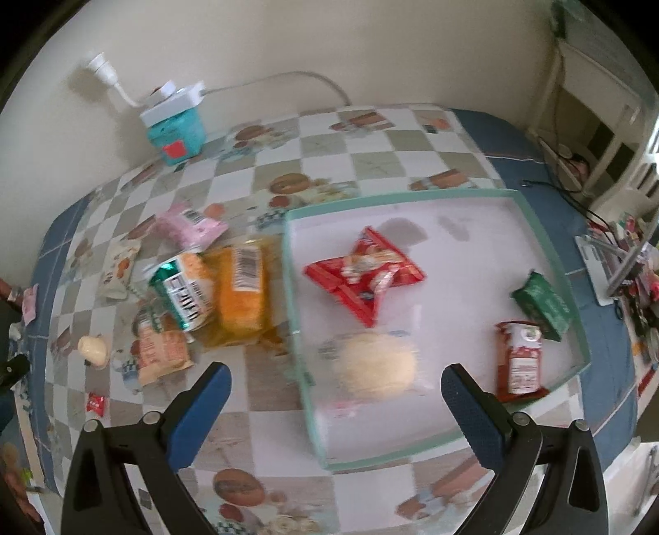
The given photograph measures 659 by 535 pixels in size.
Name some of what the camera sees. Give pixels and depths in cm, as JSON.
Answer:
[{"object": "round pale bun", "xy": [377, 366], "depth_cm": 15.8}, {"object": "pink packet", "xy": [191, 226], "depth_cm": 23.4}, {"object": "green-white can-like pack", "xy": [185, 296], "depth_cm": 18.7}, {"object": "shallow green-rimmed tray", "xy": [412, 195], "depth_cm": 24.5}, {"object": "red sachet", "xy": [519, 358], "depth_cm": 17.0}, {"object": "green packet", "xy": [543, 302], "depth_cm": 18.7}]

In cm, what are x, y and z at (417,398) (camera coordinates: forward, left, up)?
(19.0, -7.0, -9.0)

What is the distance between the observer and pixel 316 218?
0.820 feet

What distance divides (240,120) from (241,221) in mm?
260

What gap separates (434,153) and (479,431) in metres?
0.362

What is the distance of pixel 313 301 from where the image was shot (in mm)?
228

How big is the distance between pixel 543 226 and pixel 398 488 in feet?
1.191

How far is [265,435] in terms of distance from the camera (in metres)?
0.185

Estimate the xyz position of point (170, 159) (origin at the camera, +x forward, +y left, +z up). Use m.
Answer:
(0.334, 0.289, 0.232)

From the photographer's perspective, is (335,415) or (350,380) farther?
(335,415)

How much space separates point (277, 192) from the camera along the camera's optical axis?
0.290 meters

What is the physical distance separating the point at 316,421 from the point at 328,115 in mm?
434

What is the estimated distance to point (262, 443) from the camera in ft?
0.596

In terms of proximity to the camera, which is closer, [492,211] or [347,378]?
[347,378]

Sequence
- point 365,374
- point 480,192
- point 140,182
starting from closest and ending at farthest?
point 365,374 → point 480,192 → point 140,182

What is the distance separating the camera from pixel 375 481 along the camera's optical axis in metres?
0.164

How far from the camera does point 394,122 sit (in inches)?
13.55

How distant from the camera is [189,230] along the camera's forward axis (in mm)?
232
